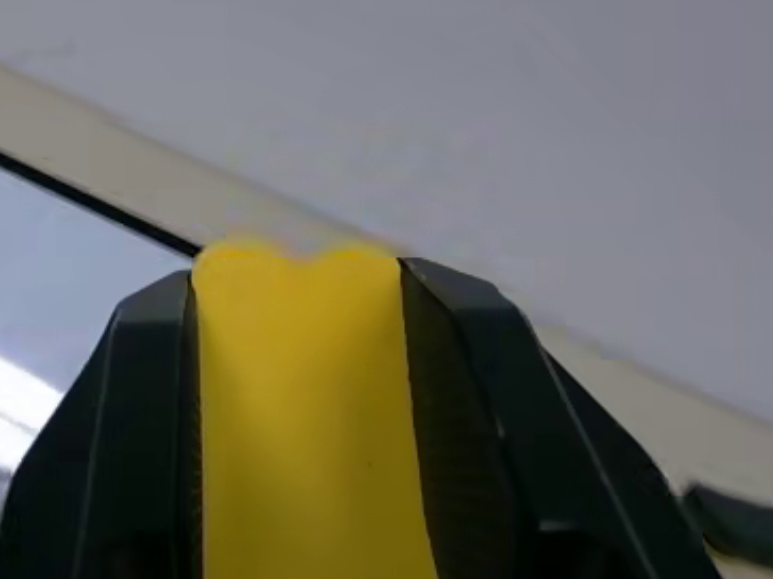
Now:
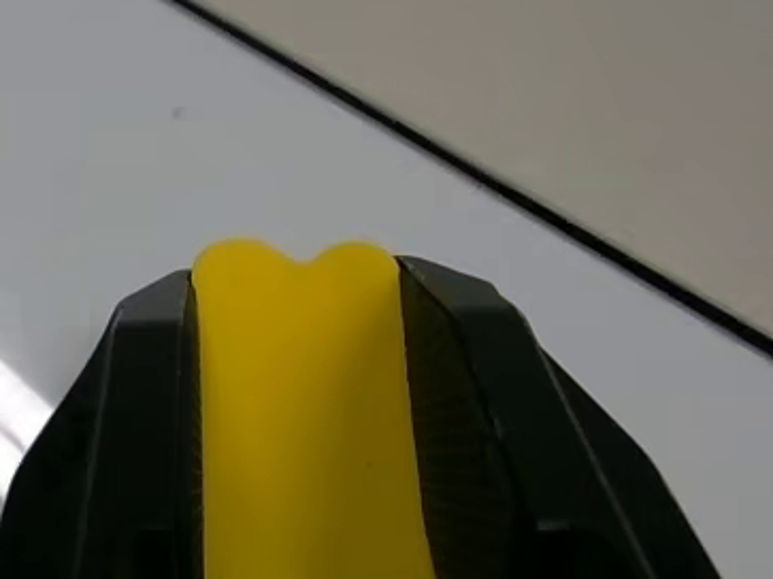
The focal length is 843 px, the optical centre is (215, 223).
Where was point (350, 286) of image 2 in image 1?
moved
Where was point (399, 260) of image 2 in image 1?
on the gripper
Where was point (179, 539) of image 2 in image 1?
on the gripper
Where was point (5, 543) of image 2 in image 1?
on the gripper
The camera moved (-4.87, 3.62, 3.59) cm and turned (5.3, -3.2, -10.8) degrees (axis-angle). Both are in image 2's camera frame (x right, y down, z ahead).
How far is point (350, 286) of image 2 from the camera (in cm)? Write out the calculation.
Match in image 1: it moved, so can't triangulate
Estimated depth ≈ 10.0 cm
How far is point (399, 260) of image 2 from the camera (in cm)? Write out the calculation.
Match in image 1: it moves with the camera, so can't triangulate
Estimated depth ≈ 10.0 cm
